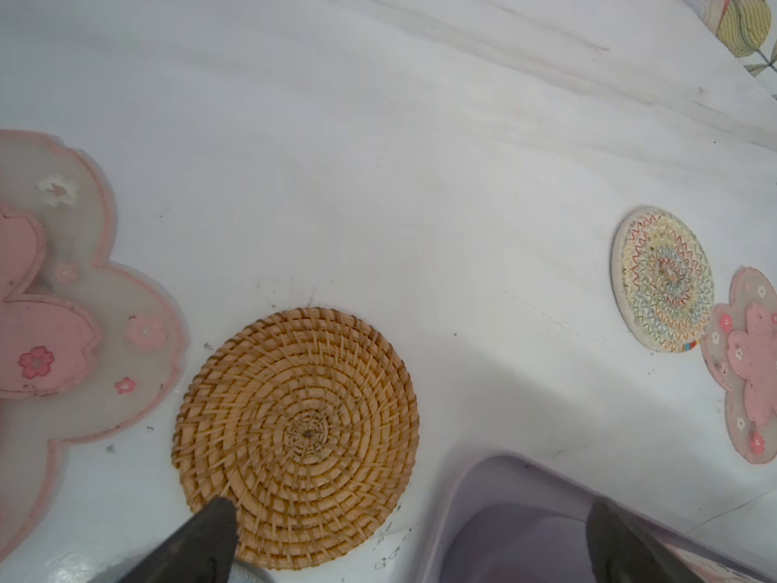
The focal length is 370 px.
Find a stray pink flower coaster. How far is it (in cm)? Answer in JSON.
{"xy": [40, 355], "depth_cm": 14.0}
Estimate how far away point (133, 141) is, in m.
0.162
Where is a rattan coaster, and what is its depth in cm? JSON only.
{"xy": [296, 425], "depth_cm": 16.7}
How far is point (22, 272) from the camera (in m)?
0.141
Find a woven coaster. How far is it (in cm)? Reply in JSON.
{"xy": [660, 265], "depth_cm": 27.7}
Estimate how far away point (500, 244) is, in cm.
22.8
